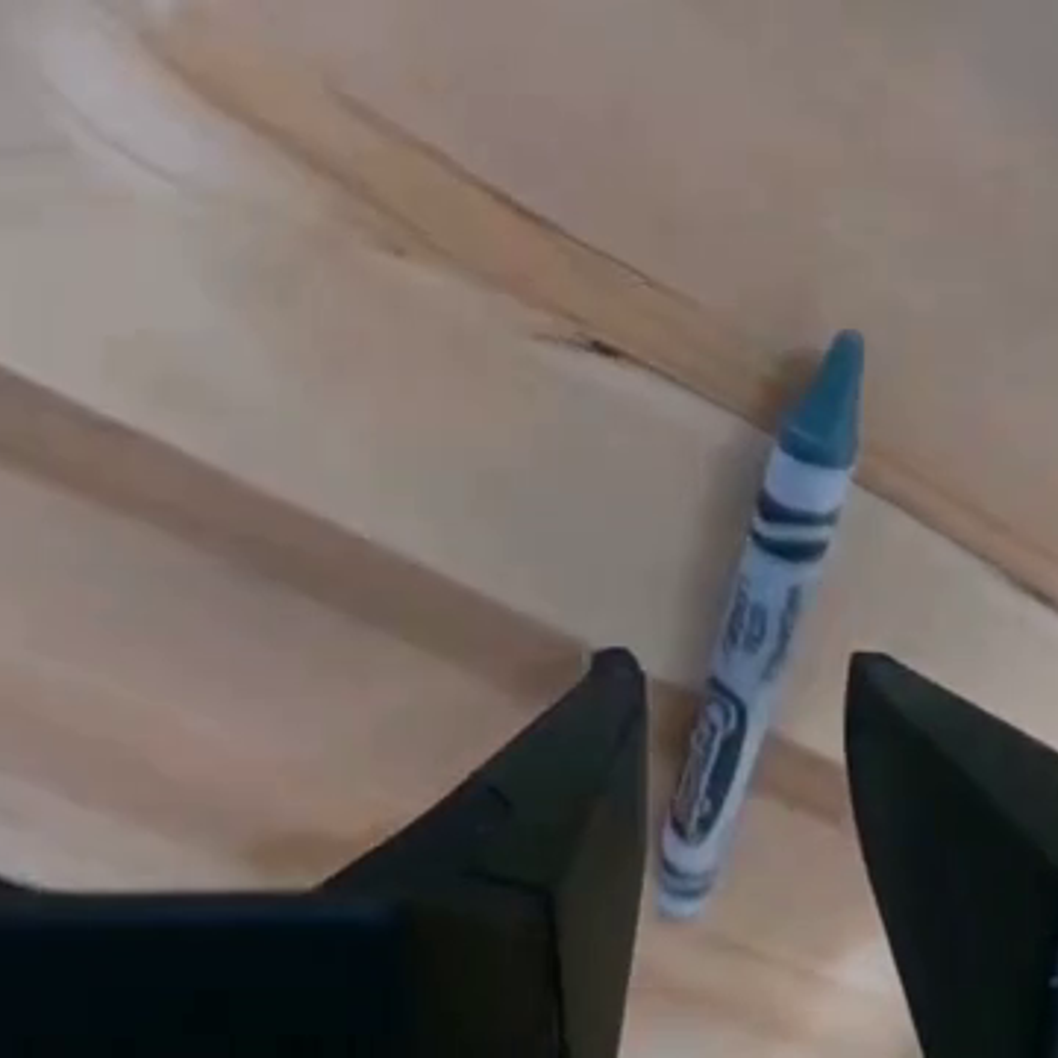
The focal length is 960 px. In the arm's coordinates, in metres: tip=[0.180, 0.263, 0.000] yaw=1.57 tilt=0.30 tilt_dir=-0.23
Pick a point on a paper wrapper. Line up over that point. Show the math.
Paper wrapper: pixel (762, 612)
Where the gripper would land: (763, 661)
Gap right in the picture ≈ -0.001 m
Gap up in the picture ≈ 0.008 m
Picture right, in the arm's axes = (cos(yaw), sin(yaw)) = (cos(1.57), sin(1.57)) = (0.001, 1.000)
Picture up, in the arm's axes = (-sin(yaw), cos(yaw)) = (-1.000, 0.001)
Move = gap right × picture right + gap up × picture up = -0.001 × (0.001, 1.000) + 0.008 × (-1.000, 0.001) = (-0.008, -0.001) m
Goal = tip + move = (0.180, 0.263) + (-0.008, -0.001) = (0.172, 0.262) m
Length of the move = √((-0.008)² + (-0.001)²) = 0.008 m
Lined up already (within 0.02 m)? 0.008 < 0.02, so yes
